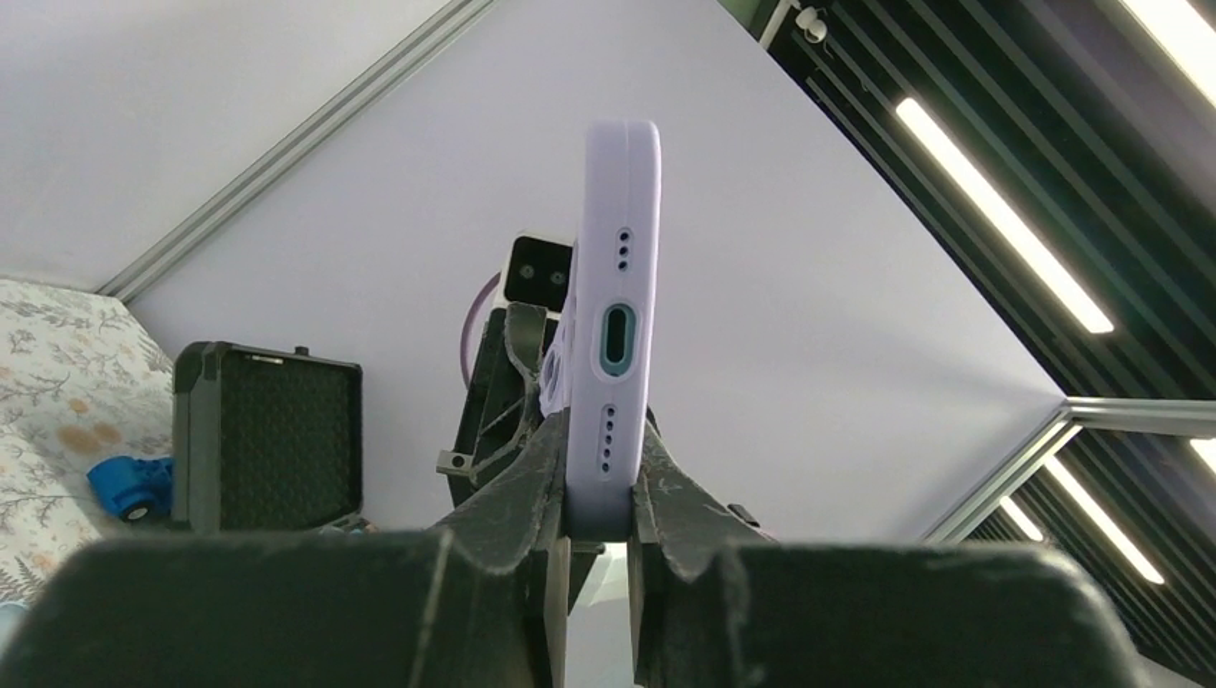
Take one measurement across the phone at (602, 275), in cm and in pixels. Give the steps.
Real span ≈ 6.8 cm
Edge pixels: (583, 540), (614, 122)
Apparent span = √((614 - 583)² + (540 - 122)²) = 419 px
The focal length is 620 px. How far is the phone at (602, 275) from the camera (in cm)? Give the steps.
Depth = focal length · real span / apparent span = 620 · 6.8 / 419 = 10.1 cm
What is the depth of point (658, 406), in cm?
88.6
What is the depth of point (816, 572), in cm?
3.3
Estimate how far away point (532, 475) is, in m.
0.102
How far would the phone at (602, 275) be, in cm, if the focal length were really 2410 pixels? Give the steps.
Depth = focal length · real span / apparent span = 2410 · 6.8 / 419 = 39.1 cm
